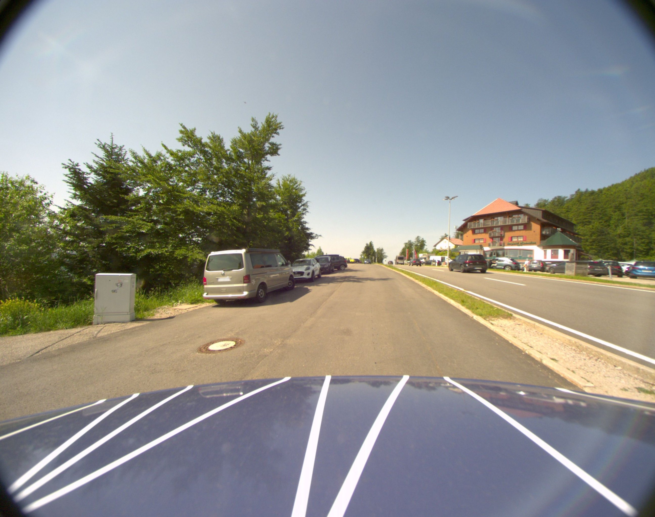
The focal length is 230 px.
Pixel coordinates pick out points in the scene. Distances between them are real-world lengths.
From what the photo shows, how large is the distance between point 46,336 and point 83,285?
739cm

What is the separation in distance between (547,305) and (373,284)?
282 inches

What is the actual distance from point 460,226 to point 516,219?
14.2 m

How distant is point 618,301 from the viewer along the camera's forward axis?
7662 mm

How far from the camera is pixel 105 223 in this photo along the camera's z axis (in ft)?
34.9

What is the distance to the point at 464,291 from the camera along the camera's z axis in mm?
10032

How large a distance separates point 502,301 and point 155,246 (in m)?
16.1

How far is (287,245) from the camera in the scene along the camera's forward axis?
19846mm

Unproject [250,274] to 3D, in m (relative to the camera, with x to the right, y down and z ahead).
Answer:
(-2.67, 0.45, 7.79)

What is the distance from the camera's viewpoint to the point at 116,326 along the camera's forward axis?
242 inches

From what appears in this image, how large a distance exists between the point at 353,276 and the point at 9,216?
16079mm

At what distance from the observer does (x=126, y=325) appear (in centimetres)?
622

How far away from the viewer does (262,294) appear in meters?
8.45

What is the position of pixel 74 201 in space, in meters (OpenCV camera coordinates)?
(-11.99, -2.82, 10.84)

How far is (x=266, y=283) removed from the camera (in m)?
8.80

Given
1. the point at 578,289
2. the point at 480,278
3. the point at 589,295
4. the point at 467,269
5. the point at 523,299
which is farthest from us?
the point at 467,269

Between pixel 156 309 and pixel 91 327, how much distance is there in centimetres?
229

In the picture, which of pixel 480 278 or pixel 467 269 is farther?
pixel 467 269

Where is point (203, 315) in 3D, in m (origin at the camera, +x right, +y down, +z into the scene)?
(-4.00, 1.74, 7.36)

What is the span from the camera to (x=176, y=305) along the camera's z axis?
911 centimetres

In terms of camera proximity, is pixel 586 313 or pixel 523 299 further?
pixel 523 299

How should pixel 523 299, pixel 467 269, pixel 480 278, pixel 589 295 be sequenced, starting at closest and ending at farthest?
pixel 523 299
pixel 589 295
pixel 480 278
pixel 467 269

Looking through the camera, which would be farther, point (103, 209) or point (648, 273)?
point (648, 273)
